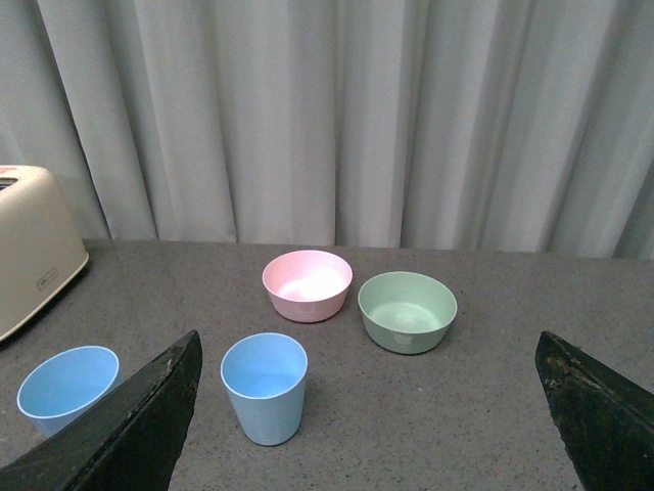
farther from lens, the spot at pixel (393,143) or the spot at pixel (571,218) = The spot at pixel (571,218)
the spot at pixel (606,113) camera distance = 60.4 cm
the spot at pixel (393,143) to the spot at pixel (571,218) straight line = 35.1 cm
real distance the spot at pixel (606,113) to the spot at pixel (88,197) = 83.2 cm
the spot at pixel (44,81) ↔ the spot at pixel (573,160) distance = 79.1 cm
